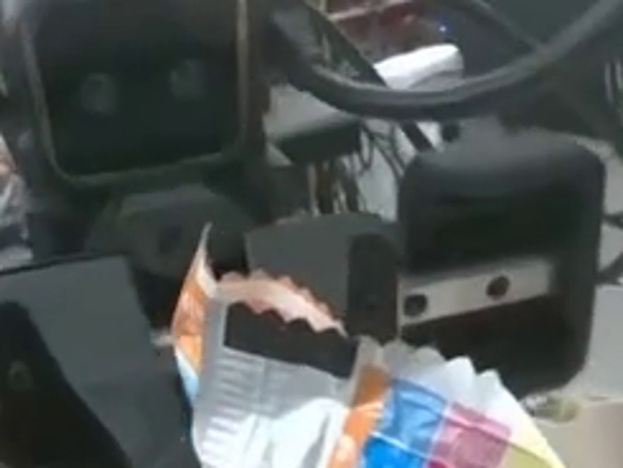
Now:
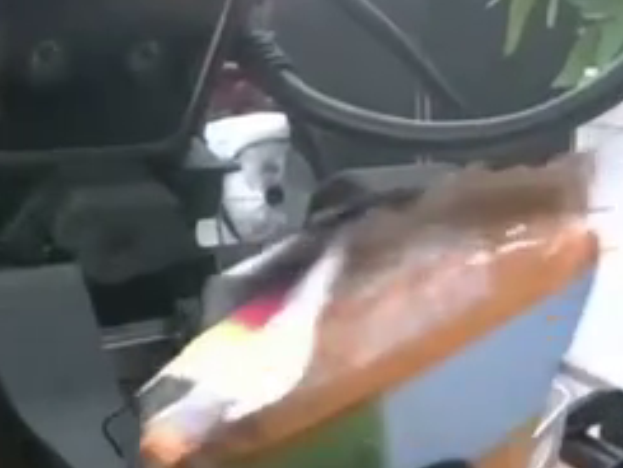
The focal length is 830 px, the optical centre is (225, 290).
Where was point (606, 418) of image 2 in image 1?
out of view
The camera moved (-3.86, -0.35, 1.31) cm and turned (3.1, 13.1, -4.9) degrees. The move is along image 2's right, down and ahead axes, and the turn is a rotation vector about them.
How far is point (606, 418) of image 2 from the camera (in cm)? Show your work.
In image 1: out of view, so can't triangulate
Depth ~ 62.7 cm
